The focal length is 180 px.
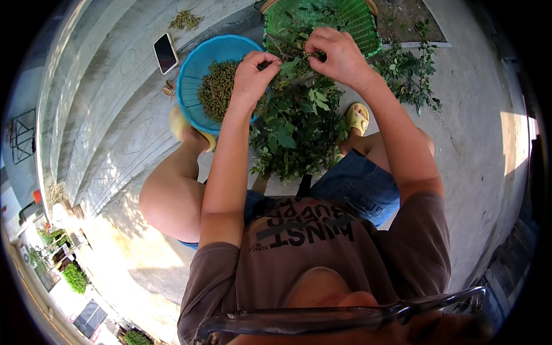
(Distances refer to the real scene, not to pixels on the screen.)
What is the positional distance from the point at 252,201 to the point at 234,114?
10.87 inches

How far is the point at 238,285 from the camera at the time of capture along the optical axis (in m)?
0.204

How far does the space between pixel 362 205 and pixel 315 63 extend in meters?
0.318

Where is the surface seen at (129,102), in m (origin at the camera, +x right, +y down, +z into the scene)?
(-0.624, -0.339, 0.529)

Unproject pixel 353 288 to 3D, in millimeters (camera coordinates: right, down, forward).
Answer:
(105, 140, 180)

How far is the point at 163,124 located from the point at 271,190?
63.3cm

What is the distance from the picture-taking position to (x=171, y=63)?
1.424 ft

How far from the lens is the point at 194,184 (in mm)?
377

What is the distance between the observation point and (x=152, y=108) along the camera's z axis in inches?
26.52

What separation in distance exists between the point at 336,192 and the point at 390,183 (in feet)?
0.501

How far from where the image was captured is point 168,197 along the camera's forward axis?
288 mm

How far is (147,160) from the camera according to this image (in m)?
0.769

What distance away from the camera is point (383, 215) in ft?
1.202

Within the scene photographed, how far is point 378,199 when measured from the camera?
1.134ft

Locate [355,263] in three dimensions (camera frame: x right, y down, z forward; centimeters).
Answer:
(11.7, 11.7, 21.0)

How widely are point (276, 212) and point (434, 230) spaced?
308mm

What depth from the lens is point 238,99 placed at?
0.260m
